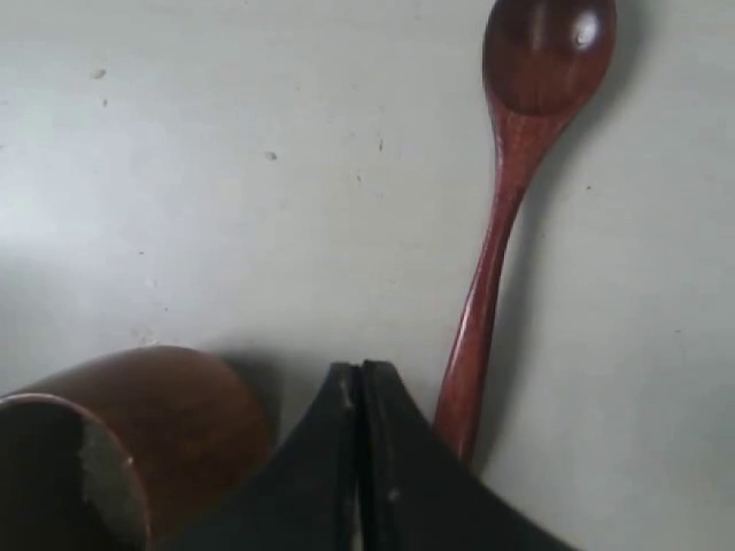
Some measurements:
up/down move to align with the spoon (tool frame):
0.069 m up
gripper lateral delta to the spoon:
0.058 m right
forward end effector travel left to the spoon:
0.087 m
